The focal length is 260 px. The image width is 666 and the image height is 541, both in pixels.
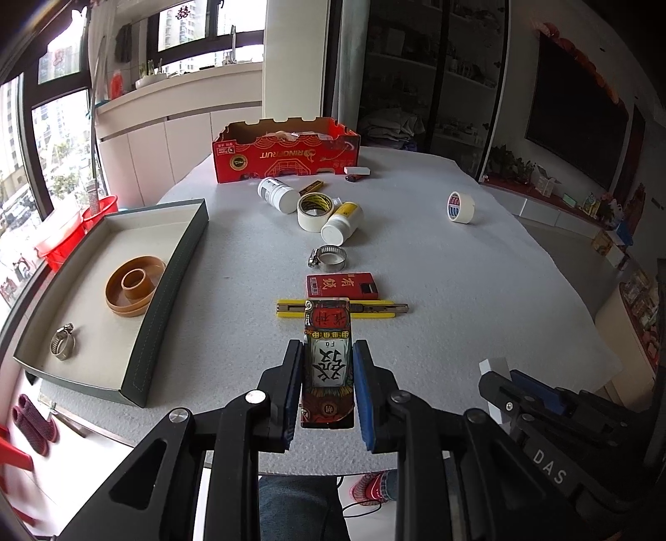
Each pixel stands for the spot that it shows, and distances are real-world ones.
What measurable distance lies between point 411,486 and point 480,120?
1907mm

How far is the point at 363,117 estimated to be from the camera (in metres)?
1.105

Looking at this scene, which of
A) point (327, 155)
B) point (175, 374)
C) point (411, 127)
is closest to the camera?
point (175, 374)

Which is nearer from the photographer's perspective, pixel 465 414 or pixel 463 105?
pixel 465 414

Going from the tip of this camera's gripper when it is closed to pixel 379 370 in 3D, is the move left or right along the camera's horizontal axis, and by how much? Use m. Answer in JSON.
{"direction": "right", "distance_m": 0.021}

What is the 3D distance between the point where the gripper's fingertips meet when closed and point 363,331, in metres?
0.103

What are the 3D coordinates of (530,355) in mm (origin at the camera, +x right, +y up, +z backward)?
(224, -79, -207)

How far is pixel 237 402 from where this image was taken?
75mm

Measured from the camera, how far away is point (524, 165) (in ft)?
4.831

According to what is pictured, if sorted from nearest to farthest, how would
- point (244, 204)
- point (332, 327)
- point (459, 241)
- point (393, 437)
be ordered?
point (393, 437)
point (332, 327)
point (459, 241)
point (244, 204)

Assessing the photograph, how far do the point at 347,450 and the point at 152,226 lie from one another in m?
0.400

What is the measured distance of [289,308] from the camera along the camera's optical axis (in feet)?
0.767

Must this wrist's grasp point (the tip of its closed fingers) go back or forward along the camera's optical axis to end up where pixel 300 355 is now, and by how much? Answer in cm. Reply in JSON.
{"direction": "back", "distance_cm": 2.4}

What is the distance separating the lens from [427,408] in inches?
2.80

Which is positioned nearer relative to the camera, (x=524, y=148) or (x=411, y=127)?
(x=411, y=127)

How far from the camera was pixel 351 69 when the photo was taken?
0.742 metres

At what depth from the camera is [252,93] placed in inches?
36.99

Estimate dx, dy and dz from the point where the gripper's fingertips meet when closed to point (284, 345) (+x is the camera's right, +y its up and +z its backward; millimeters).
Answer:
(-36, -17, -82)

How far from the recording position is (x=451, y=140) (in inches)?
52.13

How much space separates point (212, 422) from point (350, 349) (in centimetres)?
7.0

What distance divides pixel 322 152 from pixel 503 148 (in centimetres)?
182.9

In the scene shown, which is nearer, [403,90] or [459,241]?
[459,241]

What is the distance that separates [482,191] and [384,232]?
1.347ft

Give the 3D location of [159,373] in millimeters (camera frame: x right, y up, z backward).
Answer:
(-145, -77, -177)

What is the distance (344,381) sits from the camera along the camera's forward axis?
4.33 inches

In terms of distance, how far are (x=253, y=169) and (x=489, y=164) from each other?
189.3 centimetres

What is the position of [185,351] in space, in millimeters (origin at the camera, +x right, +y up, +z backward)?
(-126, -60, -197)
